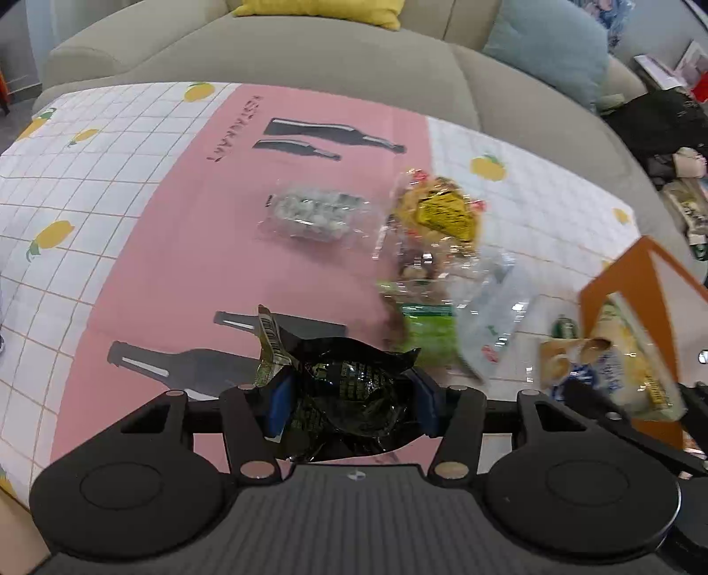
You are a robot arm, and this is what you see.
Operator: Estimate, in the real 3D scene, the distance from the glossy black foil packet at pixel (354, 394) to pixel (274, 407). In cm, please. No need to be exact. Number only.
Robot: 4
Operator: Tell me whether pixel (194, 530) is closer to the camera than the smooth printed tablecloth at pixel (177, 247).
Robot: yes
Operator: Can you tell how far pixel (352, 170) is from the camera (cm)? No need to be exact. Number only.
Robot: 34
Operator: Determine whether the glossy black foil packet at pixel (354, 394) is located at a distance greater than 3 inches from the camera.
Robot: yes
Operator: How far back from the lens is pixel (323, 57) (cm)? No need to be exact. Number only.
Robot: 50
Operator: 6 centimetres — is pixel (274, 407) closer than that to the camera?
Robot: no
